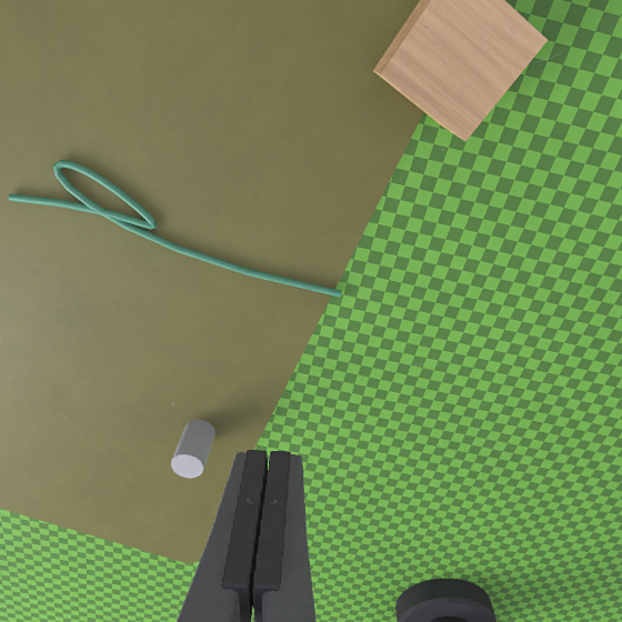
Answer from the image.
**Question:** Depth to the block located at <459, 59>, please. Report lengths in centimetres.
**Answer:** The camera sees the block located at <459, 59> at a depth of 19.4 centimeters.

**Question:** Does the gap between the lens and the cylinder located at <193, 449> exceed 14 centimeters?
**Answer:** yes

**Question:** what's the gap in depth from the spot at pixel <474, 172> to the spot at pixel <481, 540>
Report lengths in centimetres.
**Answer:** Subtracting the depth of the spot at pixel <474, 172> from that of the spot at pixel <481, 540> gives 14.4 centimeters.

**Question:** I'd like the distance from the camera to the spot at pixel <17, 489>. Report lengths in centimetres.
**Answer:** Relative to the camera, the spot at pixel <17, 489> sits at a depth of 39.9 centimeters.

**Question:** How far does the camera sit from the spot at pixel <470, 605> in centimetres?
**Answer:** The spot at pixel <470, 605> is at a depth of 41.6 centimeters.

